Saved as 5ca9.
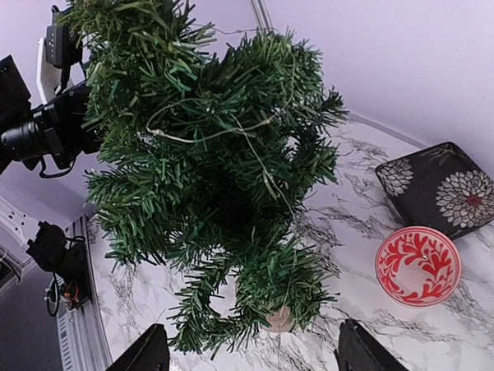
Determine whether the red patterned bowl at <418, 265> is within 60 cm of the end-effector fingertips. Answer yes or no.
yes

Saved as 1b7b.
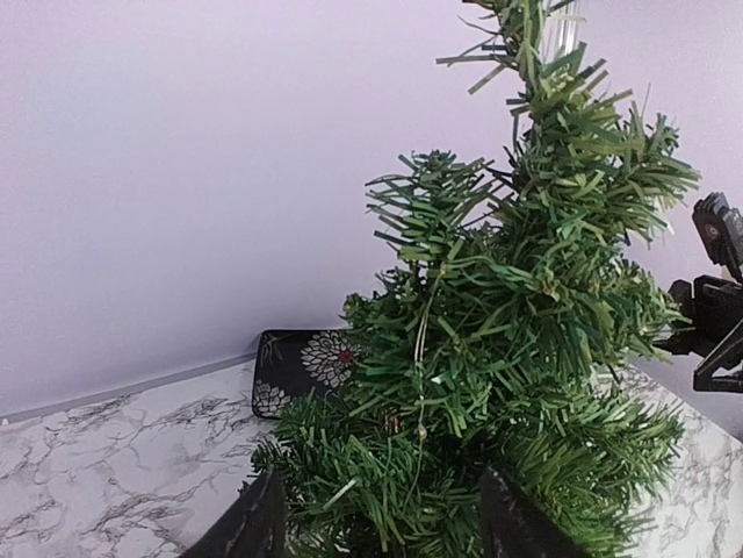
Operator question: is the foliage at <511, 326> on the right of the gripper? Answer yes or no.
yes

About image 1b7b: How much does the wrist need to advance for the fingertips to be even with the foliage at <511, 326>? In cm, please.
2.6 cm

